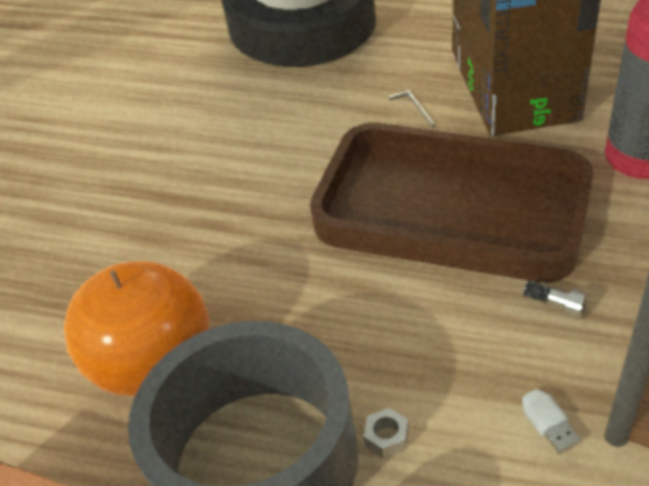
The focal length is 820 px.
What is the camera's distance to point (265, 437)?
39.4 cm

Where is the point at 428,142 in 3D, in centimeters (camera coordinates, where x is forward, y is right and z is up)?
(51.6, 6.6, 6.4)

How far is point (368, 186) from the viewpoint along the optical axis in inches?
19.98

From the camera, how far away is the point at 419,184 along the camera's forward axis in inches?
19.82

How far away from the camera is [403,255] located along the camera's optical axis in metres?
0.463

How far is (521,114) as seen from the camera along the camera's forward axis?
0.523m

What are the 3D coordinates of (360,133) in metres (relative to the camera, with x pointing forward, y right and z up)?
(0.524, 0.024, 0.069)

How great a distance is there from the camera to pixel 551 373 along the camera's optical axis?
1.307 ft

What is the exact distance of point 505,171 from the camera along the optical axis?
0.504 meters

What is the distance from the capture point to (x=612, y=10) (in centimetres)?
62.5

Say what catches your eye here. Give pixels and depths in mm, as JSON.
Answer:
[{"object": "plug", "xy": [549, 421], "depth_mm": 370}]

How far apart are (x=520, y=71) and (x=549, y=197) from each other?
0.267 feet
